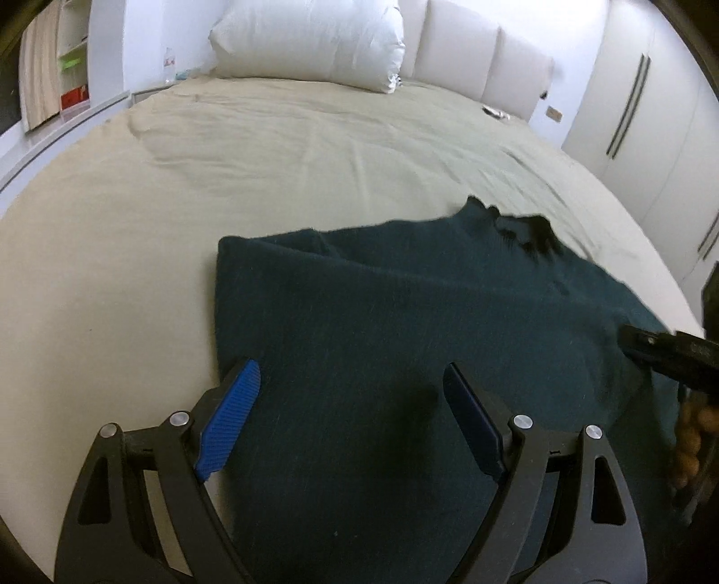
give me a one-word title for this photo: folding
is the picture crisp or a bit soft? a bit soft and grainy
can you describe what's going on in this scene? a dark teal garment is laid out, partly folded, on a bed with a beige cover. a gripper's two jaws reach in from the bottom, and another gripper held by a hand is at the garment's right side. behind them are a white pillow, a padded headboard and white cupboards.
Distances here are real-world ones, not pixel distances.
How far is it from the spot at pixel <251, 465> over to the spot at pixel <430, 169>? about 0.361 m
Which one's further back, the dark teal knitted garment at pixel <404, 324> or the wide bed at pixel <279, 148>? the wide bed
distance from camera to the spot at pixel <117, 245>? about 0.158 m
